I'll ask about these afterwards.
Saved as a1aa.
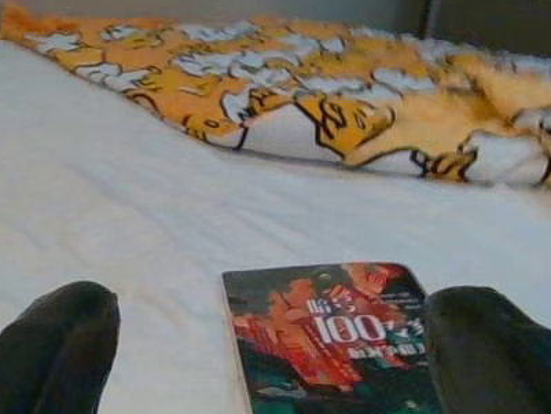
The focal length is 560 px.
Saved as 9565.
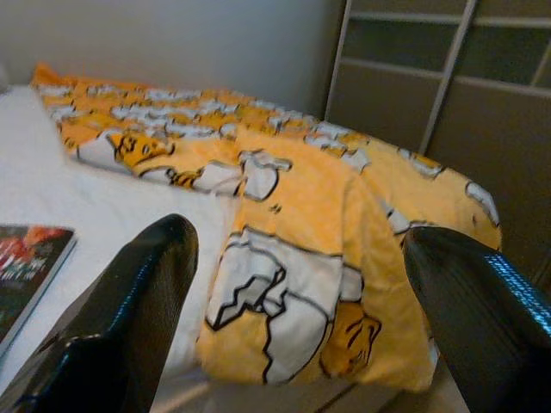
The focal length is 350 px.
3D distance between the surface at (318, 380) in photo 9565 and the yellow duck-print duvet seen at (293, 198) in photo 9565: 0.280 m
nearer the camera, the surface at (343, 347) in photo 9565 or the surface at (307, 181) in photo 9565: The surface at (343, 347) in photo 9565
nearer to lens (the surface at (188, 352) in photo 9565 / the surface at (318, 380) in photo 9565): The surface at (188, 352) in photo 9565
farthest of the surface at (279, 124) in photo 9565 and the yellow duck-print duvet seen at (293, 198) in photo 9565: The surface at (279, 124) in photo 9565
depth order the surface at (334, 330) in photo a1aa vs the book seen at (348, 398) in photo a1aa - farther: The surface at (334, 330) in photo a1aa
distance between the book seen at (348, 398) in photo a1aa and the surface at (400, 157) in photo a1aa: 0.350 m
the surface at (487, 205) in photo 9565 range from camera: 0.823 m
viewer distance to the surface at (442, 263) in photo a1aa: 0.453 m
